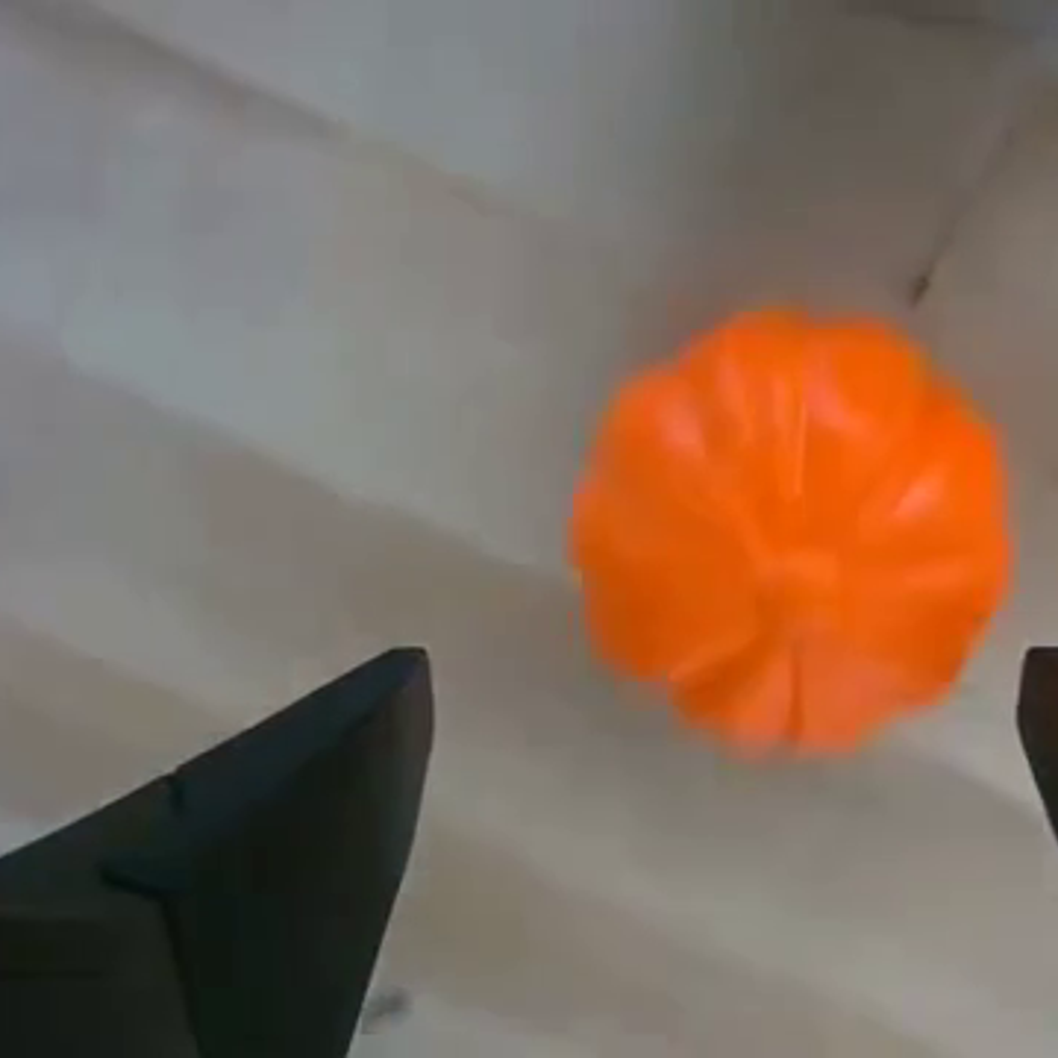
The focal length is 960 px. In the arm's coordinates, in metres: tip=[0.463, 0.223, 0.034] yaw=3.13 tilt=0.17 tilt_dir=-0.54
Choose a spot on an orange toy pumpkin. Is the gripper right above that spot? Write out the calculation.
Orange toy pumpkin: at (789, 533)
Going straight down, the gripper lands at: (755, 690)
Gap right in the picture ≈ 0.003 m
Gap up in the picture ≈ 0.019 m
Picture right, in the arm's axes = (cos(yaw), sin(yaw)) = (cos(3.13), sin(3.13)) = (-1.000, 0.012)
Picture up, in the arm's axes = (-sin(yaw), cos(yaw)) = (-0.012, -1.000)
Move = gap right × picture right + gap up × picture up = 0.003 × (-1.000, 0.012) + 0.019 × (-0.012, -1.000) = (-0.003, -0.019) m
Target = tip + move = (0.463, 0.223) + (-0.003, -0.019) = (0.460, 0.204) m
Distance to move = √((-0.003)² + (-0.019)²) = 0.019 m
Lined up (within 0.02 m)? 0.019 < 0.02, so yes
